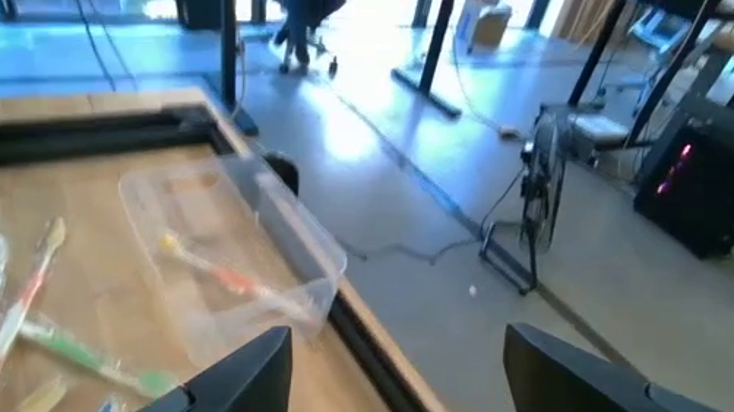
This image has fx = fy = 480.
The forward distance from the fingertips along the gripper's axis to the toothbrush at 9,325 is 9.1 in.
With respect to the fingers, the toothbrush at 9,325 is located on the left.
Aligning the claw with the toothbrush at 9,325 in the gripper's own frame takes 11.4 in to the left and 4.8 in down.
